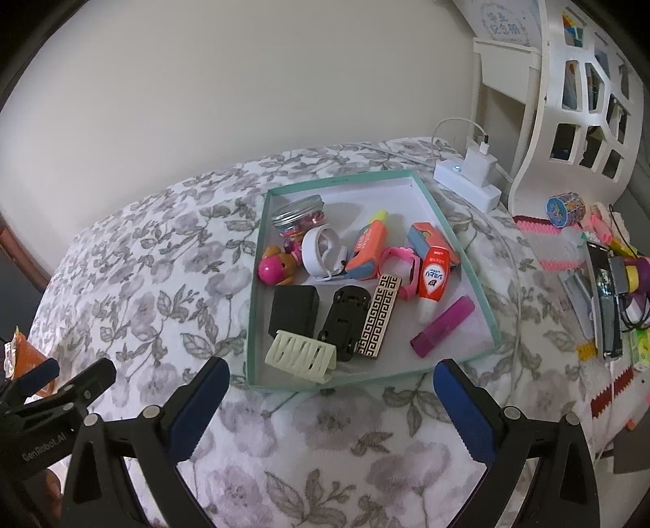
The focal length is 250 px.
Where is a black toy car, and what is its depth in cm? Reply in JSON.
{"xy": [345, 321], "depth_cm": 22.4}
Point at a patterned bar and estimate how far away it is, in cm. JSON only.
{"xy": [378, 317], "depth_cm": 22.1}
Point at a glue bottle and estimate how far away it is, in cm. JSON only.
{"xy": [435, 280], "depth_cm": 22.3}
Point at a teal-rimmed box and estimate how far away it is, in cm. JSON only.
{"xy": [475, 280], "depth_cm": 22.4}
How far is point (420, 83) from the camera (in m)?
0.385
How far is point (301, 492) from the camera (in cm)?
16.0
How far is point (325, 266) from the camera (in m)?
0.260
